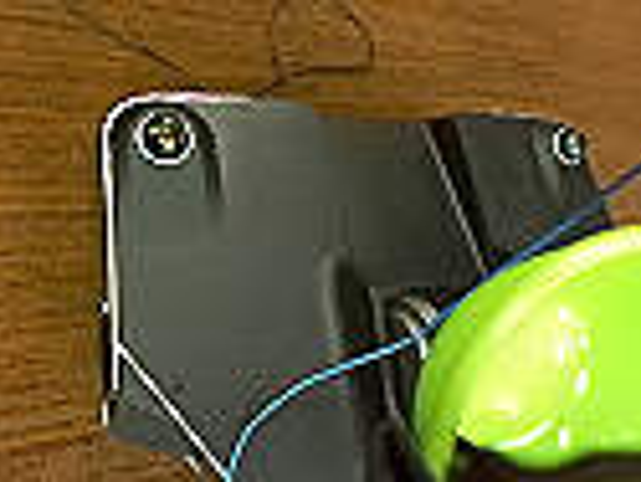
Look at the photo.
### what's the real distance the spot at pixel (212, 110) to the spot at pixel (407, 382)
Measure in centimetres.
Around 34 cm.

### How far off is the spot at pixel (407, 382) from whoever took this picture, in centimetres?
Its depth is about 40 cm.

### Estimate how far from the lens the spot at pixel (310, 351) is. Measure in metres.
The depth is 0.44 m.

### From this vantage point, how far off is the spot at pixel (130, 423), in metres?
0.44 m or so.

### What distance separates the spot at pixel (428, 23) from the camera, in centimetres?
That's 86 cm.

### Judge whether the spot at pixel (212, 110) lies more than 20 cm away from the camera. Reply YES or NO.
YES

